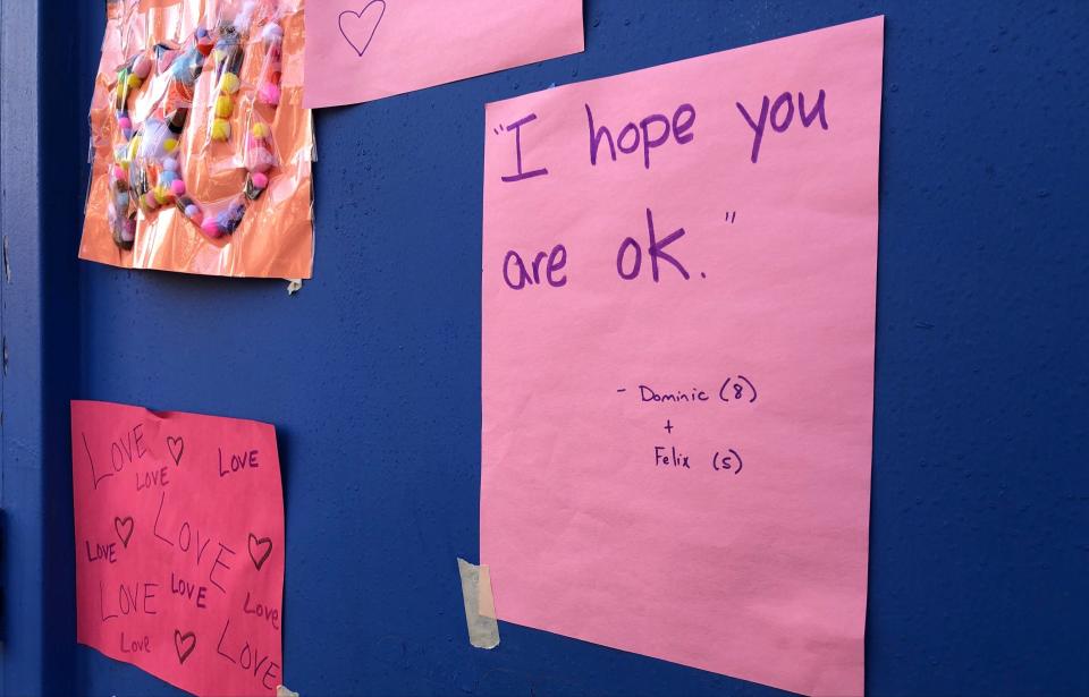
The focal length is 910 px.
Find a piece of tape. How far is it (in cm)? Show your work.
Pixel: (478, 603)
Edges: (463, 559), (487, 647)
Size in pixels = √((487 − 463)² + (647 − 559)²) = 91 px
Actual size ≈ 5.2 cm
Depth = focal length × actual size / size in pixels = 910 × 5.2 / 91 = 52.0 cm
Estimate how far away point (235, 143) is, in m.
0.608
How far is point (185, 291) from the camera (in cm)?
65.6
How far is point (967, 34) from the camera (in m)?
0.388
